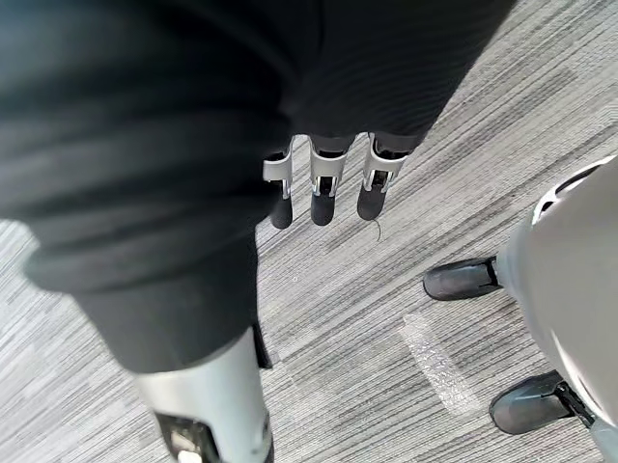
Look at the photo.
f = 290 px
Q1. What's the camera's distance to pixel column 243, row 306?
A1. About 2.5 inches

Q2. Which is closer to the camera if you compare pixel column 435, row 192 and pixel column 24, row 427?
A2. Pixel column 435, row 192

Q3. How far is it from pixel column 148, row 34 over to pixel column 435, row 192?
A3. About 23.7 inches

Q4. What's the depth of pixel column 411, row 209 in this frame?
A4. About 22.7 inches

Q5. Estimate how far from the lens pixel column 292, row 390 is.
A5. About 24.7 inches

Q6. More than 0.8 inches between the camera and pixel column 148, row 34?
A6. Yes

Q7. Find the distance between pixel column 250, row 289 and the camera.
A7. About 2.6 inches

